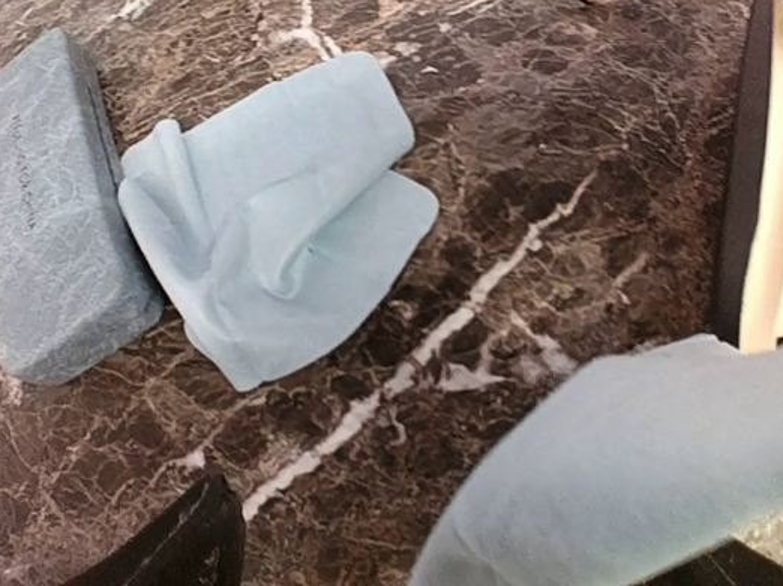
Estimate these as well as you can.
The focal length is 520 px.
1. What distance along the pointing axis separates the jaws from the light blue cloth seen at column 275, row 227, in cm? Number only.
9
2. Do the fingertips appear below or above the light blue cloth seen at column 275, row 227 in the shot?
Below.
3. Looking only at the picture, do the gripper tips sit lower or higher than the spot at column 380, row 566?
Higher.
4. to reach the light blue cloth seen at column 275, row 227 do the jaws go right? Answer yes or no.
No.
